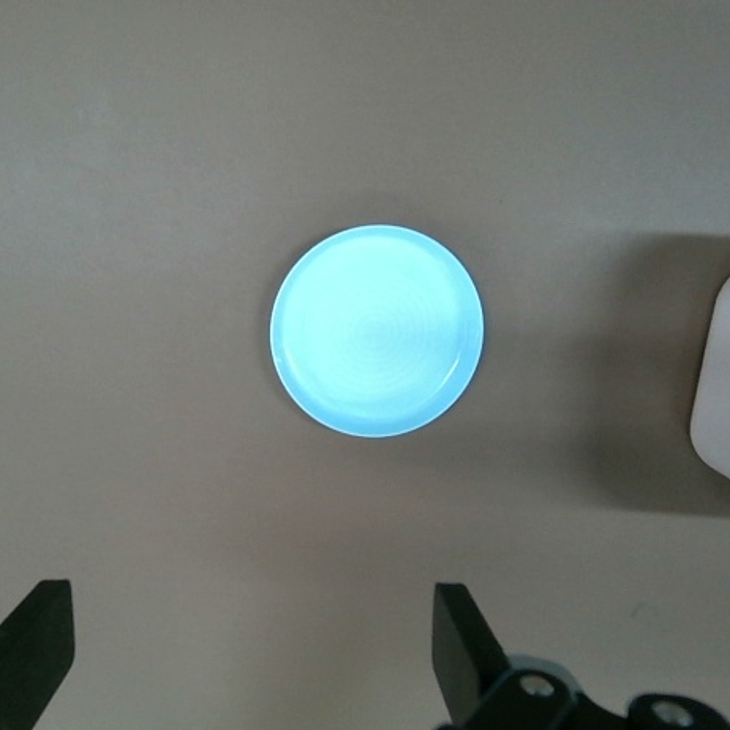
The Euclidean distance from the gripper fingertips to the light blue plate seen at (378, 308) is 41.2 cm.
